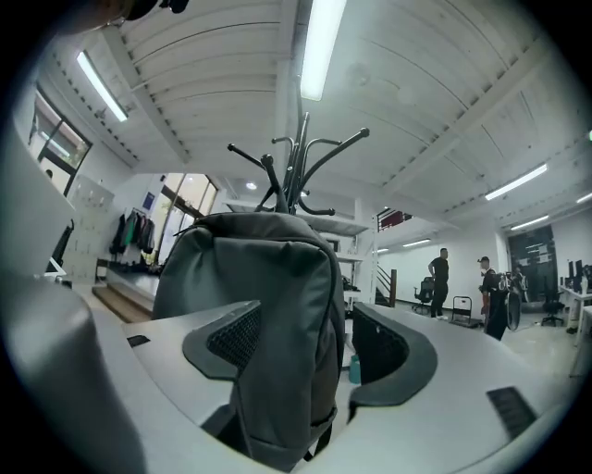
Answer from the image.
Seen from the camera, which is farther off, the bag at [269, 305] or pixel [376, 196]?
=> pixel [376, 196]
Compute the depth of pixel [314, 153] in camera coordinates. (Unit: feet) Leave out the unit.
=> 6.2
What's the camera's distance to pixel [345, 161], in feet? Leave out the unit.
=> 6.4
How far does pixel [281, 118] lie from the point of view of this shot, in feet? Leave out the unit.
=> 4.0
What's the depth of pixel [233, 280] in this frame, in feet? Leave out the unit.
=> 0.5
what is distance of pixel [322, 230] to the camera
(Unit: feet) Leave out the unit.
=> 6.9
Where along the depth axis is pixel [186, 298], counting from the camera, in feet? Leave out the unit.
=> 0.5
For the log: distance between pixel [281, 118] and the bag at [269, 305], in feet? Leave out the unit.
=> 5.7
